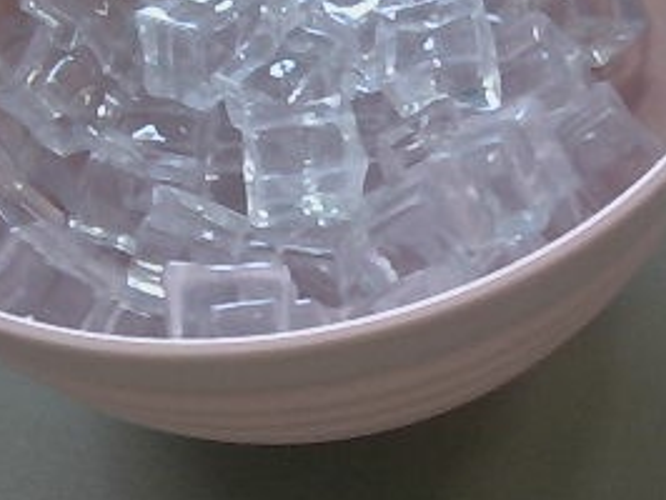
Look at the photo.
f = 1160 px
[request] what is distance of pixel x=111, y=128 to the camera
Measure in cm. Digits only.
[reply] 27.7
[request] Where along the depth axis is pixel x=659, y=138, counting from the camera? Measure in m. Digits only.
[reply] 0.249
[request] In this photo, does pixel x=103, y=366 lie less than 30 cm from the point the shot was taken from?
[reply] yes
